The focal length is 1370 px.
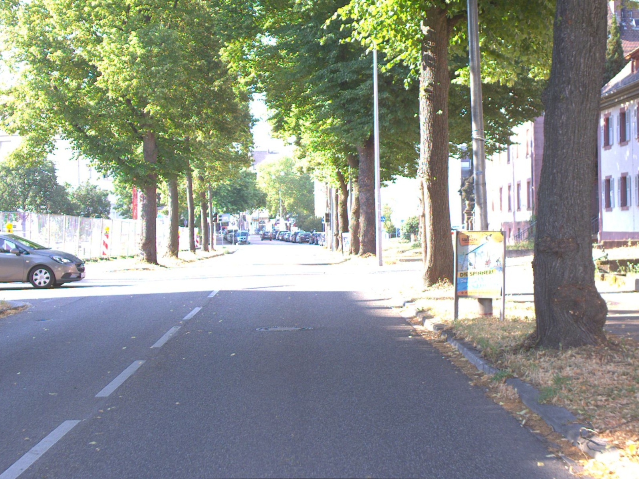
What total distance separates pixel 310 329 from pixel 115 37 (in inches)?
1474

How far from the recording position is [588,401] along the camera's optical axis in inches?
399

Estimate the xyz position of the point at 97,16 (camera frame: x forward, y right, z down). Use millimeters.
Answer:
(47485, -7721, -7685)

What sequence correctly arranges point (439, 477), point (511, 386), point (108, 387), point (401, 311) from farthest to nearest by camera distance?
point (401, 311) > point (108, 387) > point (511, 386) > point (439, 477)

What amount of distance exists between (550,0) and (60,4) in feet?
91.4

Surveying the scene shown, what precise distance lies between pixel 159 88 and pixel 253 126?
32.4 m

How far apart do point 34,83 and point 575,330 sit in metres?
44.2

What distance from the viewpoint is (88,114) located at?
52187mm

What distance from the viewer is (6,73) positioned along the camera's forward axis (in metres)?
52.4

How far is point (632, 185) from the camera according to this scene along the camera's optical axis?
62598 millimetres

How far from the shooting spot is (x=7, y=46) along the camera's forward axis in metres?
49.5

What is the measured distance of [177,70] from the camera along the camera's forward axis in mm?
46455

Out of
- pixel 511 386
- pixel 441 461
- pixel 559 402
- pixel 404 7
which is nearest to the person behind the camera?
pixel 441 461

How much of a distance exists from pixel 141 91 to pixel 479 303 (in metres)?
27.4

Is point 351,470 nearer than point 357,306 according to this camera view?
Yes

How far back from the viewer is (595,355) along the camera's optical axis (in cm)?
1234

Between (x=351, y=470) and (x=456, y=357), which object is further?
(x=456, y=357)

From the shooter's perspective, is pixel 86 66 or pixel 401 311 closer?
pixel 401 311

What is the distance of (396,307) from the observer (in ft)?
74.0

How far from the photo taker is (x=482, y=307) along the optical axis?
2065 centimetres

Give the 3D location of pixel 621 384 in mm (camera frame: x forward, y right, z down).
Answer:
(11015, 2426, 1160)

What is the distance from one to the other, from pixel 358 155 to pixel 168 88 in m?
14.8

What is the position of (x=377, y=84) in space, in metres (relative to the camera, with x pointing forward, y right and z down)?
(46.80, 1.98, -5.28)
